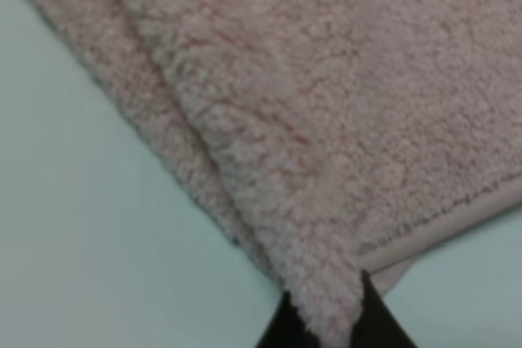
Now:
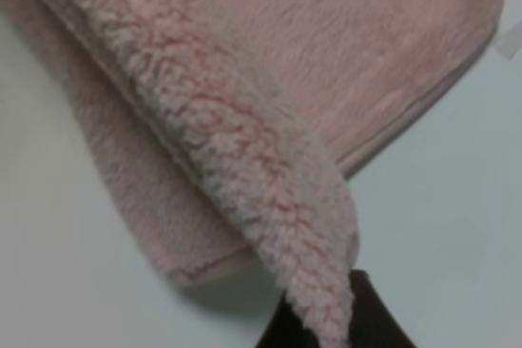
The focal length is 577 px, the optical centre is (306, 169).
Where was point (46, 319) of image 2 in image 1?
out of view
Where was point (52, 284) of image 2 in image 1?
out of view
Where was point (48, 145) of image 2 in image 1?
out of view
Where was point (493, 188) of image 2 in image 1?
out of view
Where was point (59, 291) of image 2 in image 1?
out of view
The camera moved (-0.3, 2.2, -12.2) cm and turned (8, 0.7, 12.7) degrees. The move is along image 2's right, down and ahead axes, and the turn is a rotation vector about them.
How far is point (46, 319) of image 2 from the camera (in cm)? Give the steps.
Match in image 1: out of view, so can't triangulate
Estimated depth: about 21.9 cm
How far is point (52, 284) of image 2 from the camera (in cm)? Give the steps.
Match in image 1: out of view, so can't triangulate
Estimated depth: about 22.0 cm
